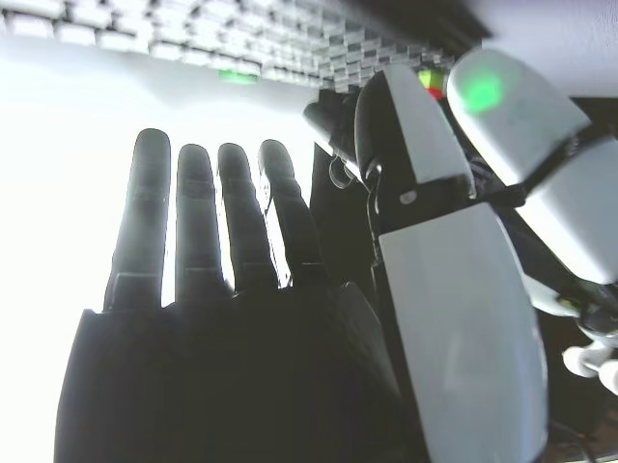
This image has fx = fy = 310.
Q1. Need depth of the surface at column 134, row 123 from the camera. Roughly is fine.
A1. 0.32 m.

